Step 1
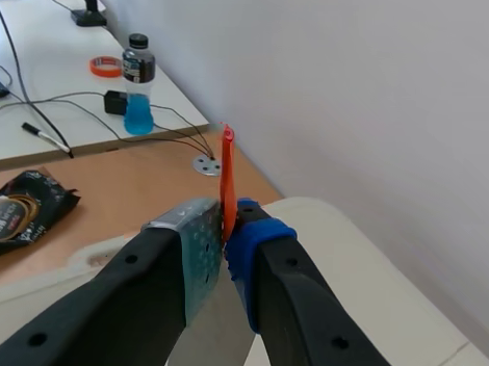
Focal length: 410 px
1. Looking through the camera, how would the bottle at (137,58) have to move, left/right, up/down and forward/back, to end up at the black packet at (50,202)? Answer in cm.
12.3cm left, 29.6cm down and 11.0cm back
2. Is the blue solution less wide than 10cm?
yes
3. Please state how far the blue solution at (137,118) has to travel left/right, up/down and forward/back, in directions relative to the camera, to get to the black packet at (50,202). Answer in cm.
8.7cm left, 19.6cm down and 22.9cm back
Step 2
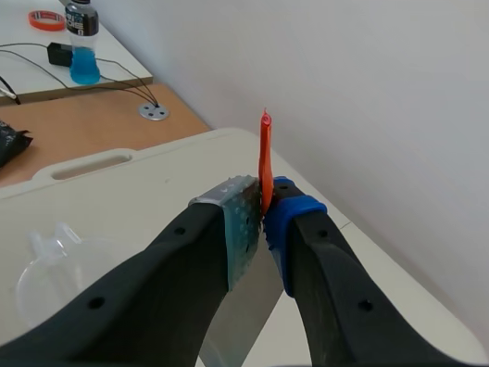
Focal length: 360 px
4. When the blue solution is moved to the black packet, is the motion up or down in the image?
down
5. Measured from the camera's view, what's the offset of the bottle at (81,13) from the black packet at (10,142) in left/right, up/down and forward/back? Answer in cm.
6.9cm right, 30.5cm up and 11.4cm forward
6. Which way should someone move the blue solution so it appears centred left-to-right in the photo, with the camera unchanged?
right
